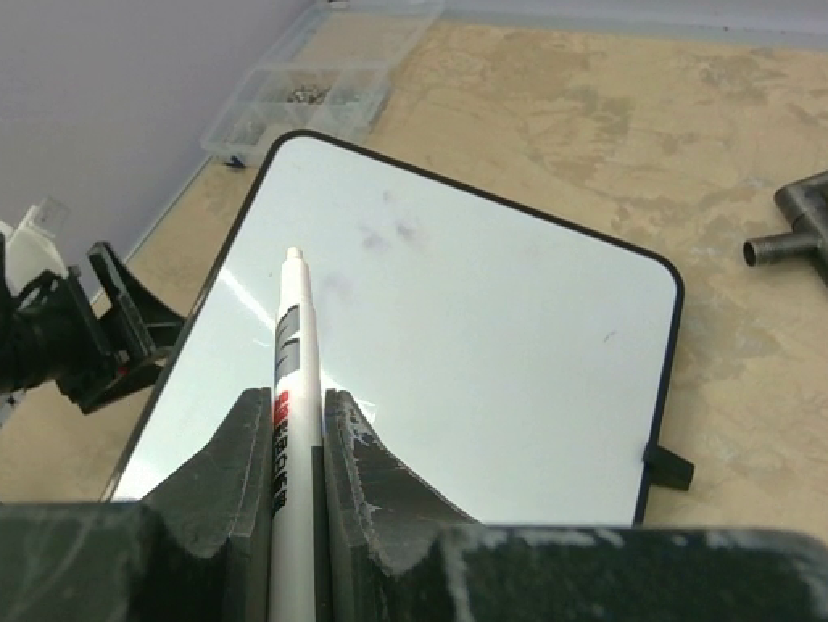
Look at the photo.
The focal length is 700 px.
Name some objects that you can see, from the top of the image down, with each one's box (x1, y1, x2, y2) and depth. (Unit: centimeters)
clear plastic box: [201, 0, 443, 166], 80.0 cm
whiteboard: [113, 132, 683, 525], 44.3 cm

